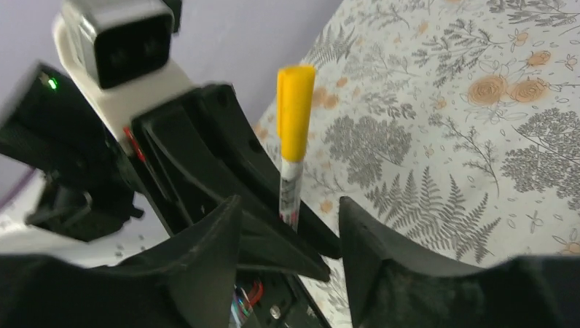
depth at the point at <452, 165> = 14 inches
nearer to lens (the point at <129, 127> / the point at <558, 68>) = the point at <129, 127>
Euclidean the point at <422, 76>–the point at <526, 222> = 9 inches
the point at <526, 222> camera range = 11 inches
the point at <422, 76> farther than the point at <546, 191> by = 6 inches
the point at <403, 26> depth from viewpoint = 19 inches
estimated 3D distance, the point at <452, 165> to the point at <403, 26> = 10 inches
